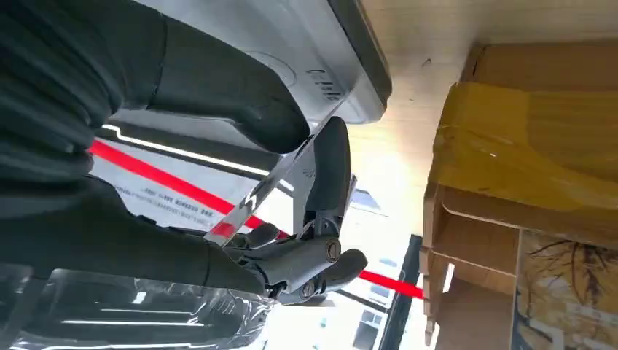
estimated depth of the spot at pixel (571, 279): 9.0 centimeters
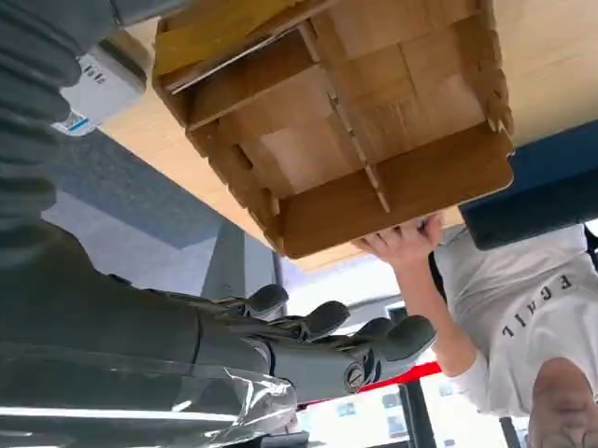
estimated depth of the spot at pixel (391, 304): 288.3 centimeters
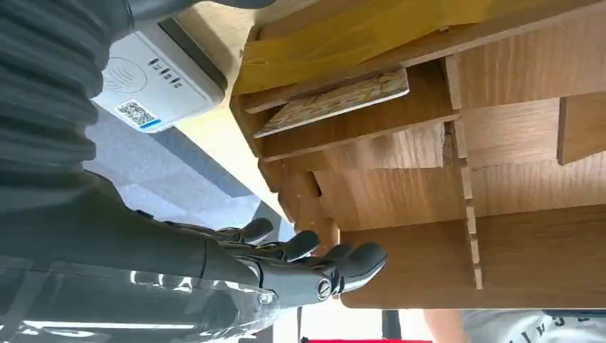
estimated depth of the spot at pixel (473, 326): 79.5 centimeters
